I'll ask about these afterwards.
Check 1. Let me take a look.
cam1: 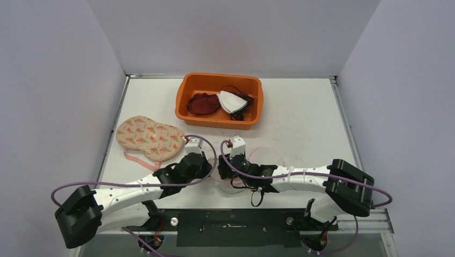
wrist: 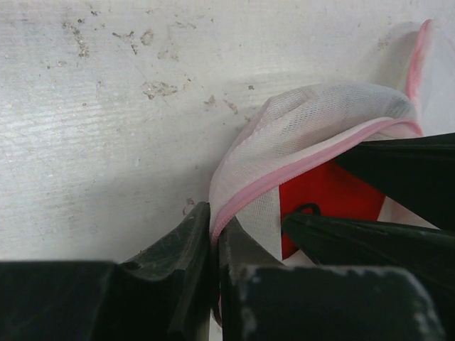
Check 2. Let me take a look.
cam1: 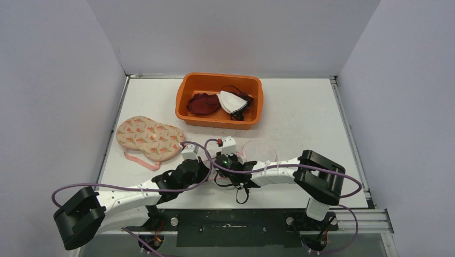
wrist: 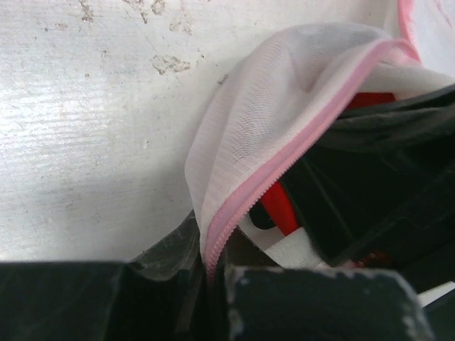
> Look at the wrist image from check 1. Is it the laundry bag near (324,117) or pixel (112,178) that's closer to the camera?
The laundry bag near (324,117).
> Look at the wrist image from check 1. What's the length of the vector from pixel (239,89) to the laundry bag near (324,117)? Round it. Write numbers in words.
Nine centimetres.
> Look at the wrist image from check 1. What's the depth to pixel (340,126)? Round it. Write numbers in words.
Fifteen centimetres.
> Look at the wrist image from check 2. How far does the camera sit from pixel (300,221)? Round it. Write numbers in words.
Fifteen centimetres.
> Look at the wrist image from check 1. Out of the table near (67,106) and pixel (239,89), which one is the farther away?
Pixel (239,89).
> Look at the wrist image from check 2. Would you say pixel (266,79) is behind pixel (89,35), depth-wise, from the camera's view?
No.
